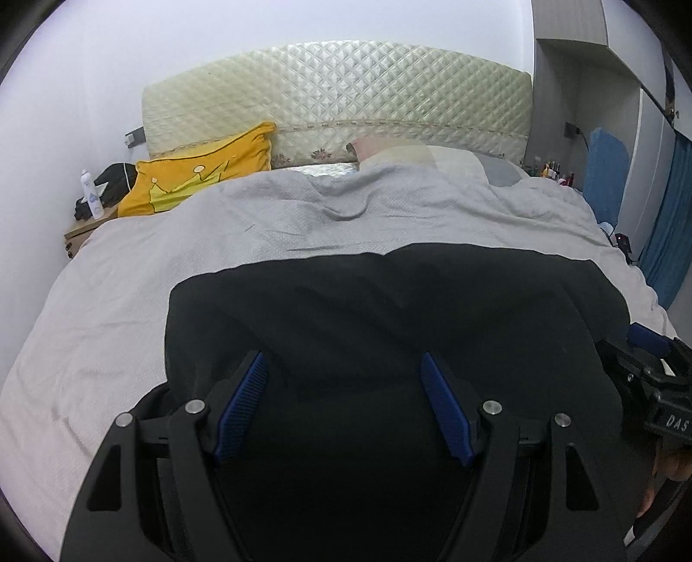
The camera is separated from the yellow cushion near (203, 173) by 70.5 cm.
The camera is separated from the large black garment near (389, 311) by 13.6 cm.
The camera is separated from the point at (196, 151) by 77.4 cm.
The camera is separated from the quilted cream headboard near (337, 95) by 77.3 cm.
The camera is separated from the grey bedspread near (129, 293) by 37.2 cm.
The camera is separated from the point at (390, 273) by 14.9 cm.
